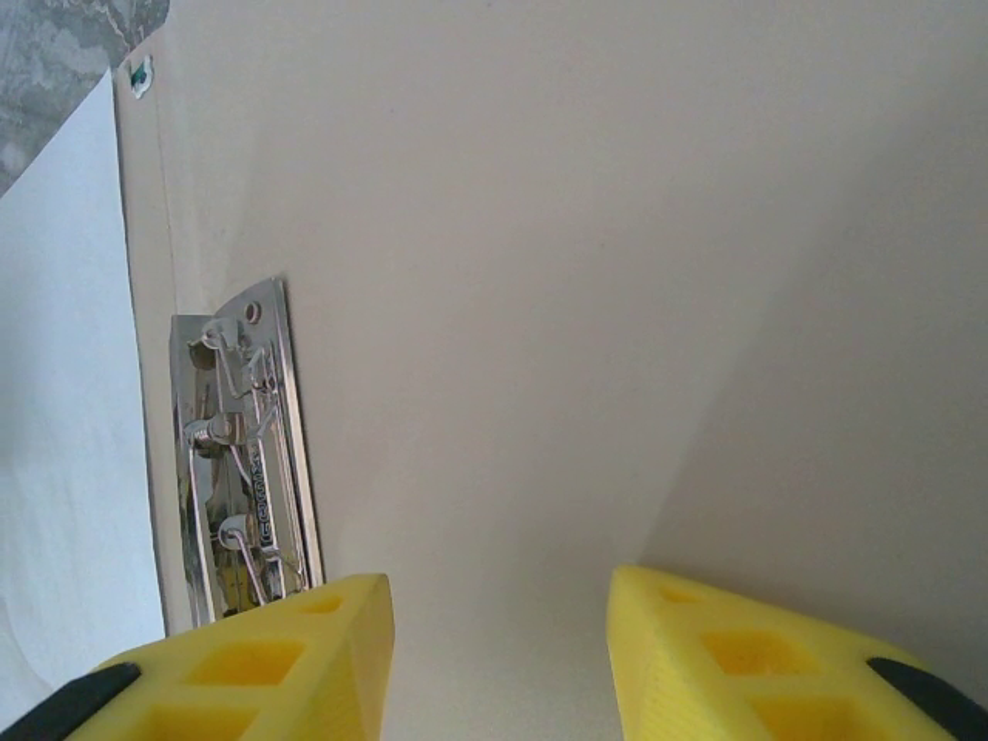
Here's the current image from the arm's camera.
How far do the fingertips need to slide left or right to match up with the folder at pixel 541,232 in millimeters? Answer in JSON. Positive means right.
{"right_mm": 7}
In the wrist image, what vertical offset does the folder at pixel 541,232 have from the end effector's pointing axis in millimeters? Answer in JSON. Use signs: + is up.
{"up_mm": 49}
How far forward, along the gripper's axis, is the folder at pixel 541,232 from the tips of the jaws in millimeters? Answer in JSON.
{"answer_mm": 37}
